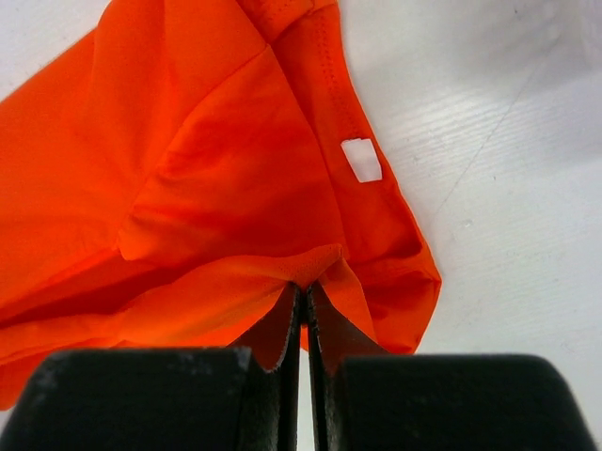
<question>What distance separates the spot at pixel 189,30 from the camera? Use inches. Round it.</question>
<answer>7 inches</answer>
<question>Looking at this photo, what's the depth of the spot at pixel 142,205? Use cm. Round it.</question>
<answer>25 centimeters</answer>
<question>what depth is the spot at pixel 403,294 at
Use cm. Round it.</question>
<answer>25 centimeters</answer>
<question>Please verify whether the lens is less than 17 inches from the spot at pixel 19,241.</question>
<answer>Yes</answer>
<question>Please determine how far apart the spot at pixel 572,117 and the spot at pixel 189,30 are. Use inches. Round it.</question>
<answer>8 inches</answer>
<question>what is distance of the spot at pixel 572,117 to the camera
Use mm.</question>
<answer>197 millimeters</answer>
